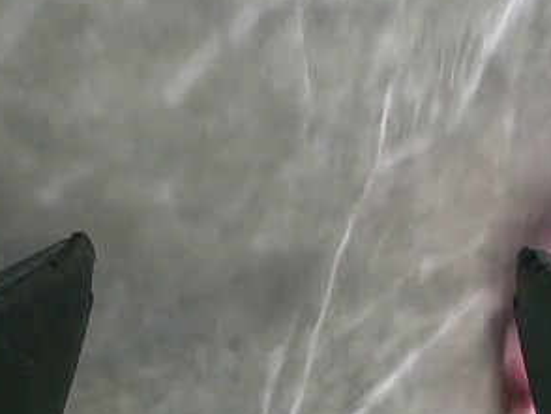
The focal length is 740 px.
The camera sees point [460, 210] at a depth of 28.2 cm.
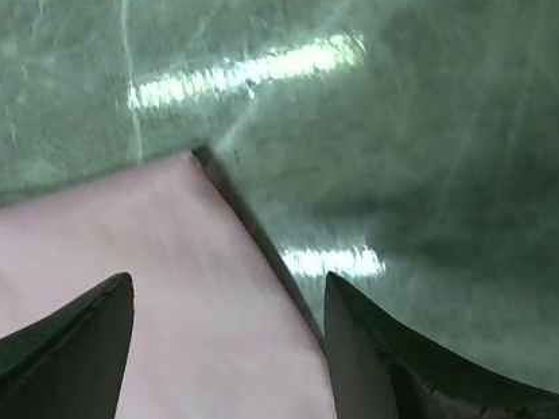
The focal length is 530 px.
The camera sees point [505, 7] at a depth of 13.4 cm.
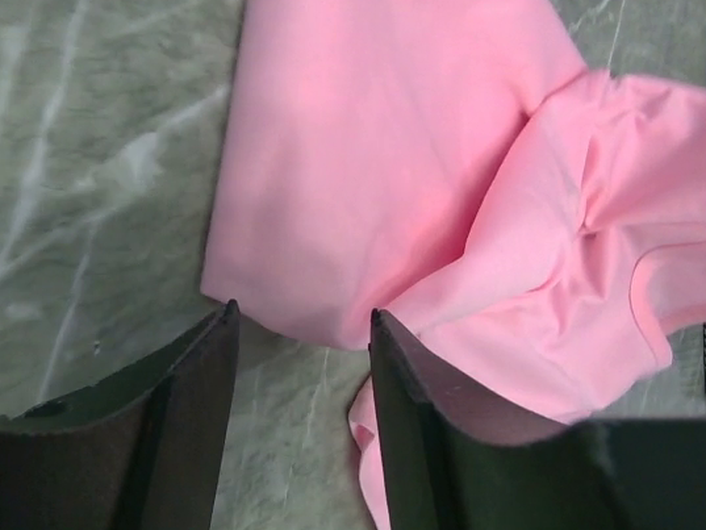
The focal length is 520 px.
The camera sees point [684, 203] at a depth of 29.7 cm.
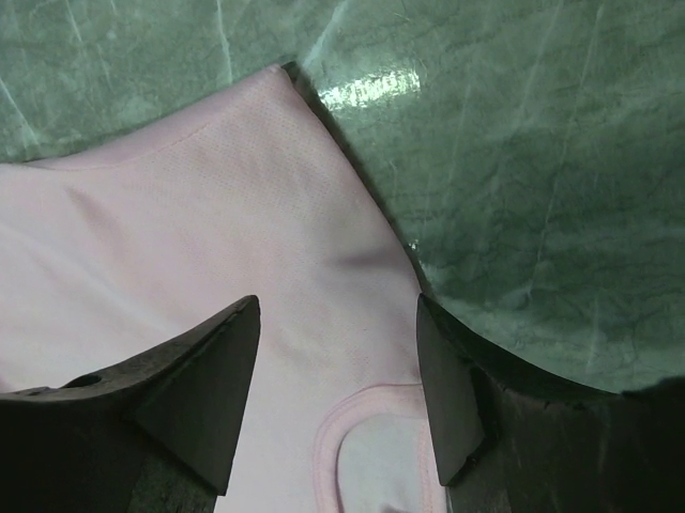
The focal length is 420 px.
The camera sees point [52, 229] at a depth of 22.8 cm.
